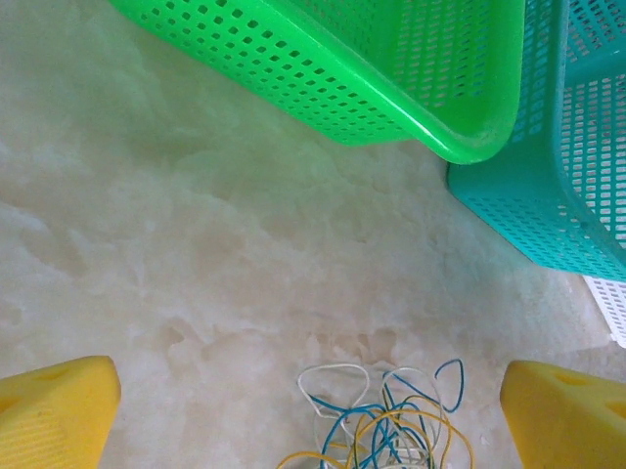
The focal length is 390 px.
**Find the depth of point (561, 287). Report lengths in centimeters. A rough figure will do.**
Close to 48 centimeters.

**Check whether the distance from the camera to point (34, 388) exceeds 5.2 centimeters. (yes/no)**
Yes.

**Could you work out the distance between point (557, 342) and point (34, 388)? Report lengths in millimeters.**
Around 522 millimeters.

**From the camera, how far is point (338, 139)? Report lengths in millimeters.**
257 millimeters.

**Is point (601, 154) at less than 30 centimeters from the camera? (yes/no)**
No.

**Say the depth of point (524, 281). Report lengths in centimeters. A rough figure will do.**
Looks like 42 centimeters.

